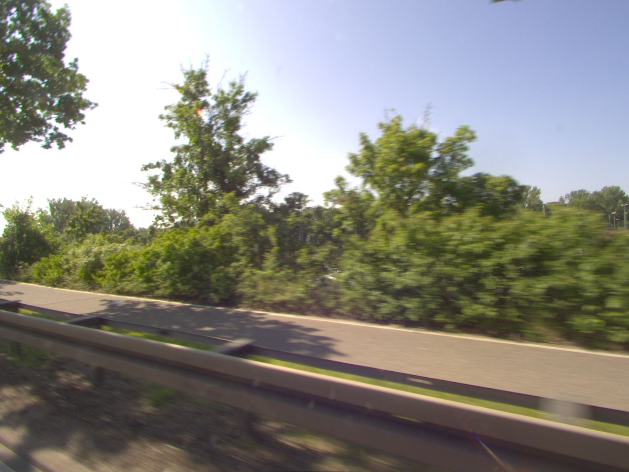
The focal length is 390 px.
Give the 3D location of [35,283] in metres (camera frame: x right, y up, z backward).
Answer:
(-9.72, -1.57, -13.39)

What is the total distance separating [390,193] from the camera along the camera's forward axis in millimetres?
10012

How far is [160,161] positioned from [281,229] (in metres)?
10.9

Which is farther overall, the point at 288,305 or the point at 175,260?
the point at 175,260

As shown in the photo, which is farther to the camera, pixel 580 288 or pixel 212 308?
pixel 212 308

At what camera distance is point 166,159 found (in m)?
17.5

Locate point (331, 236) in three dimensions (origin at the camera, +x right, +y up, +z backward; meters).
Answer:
(0.40, -0.02, -9.03)

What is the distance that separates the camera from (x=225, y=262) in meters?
9.54

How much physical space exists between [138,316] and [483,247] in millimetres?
6002

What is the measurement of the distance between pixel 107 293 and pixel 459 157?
9548 millimetres

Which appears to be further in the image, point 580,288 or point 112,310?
point 112,310

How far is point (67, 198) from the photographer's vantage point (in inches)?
871

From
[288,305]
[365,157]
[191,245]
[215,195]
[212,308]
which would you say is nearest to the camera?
[288,305]

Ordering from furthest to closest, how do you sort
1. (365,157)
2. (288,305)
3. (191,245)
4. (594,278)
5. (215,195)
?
1. (215,195)
2. (191,245)
3. (365,157)
4. (288,305)
5. (594,278)

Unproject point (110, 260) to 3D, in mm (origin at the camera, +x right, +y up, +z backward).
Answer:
(-5842, -675, -11049)

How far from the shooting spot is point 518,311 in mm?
5248

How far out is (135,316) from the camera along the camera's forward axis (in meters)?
7.21

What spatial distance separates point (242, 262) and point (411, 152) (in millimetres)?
4191

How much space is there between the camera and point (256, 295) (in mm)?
7511

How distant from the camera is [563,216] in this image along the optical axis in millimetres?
5469

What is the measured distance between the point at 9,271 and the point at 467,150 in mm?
17649

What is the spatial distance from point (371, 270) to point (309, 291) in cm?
134

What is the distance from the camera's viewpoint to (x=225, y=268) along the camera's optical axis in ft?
27.9
